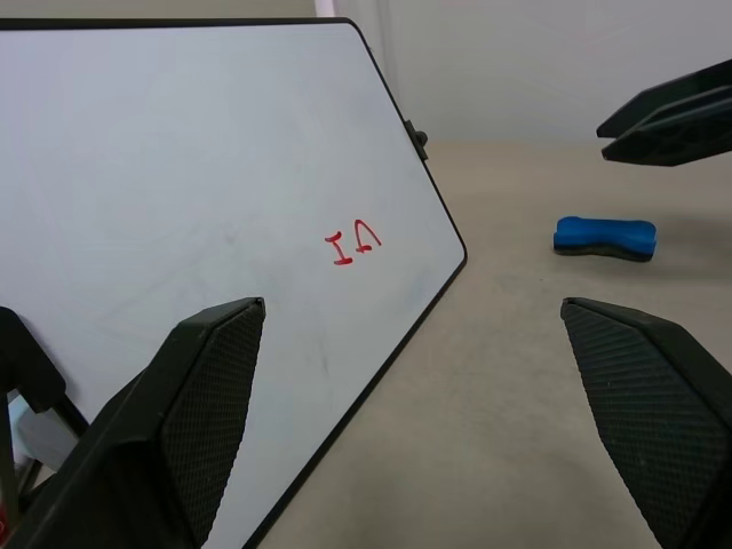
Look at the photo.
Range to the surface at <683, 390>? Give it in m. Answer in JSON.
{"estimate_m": 0.065}

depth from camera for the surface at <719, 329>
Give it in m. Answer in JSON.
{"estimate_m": 0.237}

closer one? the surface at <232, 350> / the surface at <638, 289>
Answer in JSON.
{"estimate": "surface at <232, 350>"}

